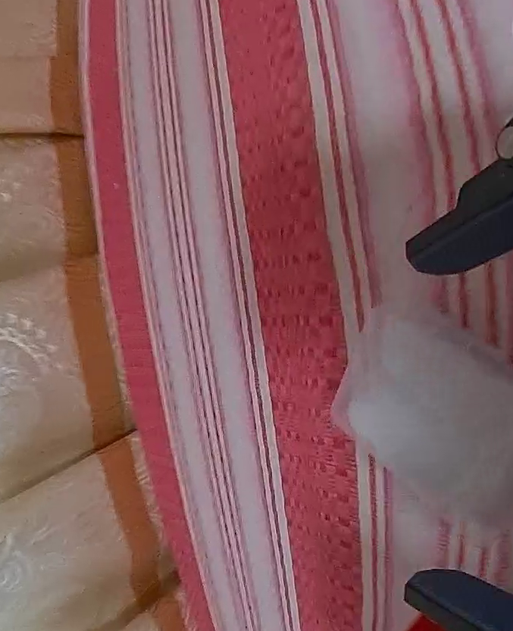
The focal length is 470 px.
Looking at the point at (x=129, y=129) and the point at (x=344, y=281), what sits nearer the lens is the point at (x=344, y=281).
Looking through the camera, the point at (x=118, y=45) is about 0.27 m away.
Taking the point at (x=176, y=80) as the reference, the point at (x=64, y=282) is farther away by 0.12 m.
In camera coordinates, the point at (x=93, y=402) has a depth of 0.36 m.
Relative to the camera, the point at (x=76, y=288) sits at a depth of 0.35 m.
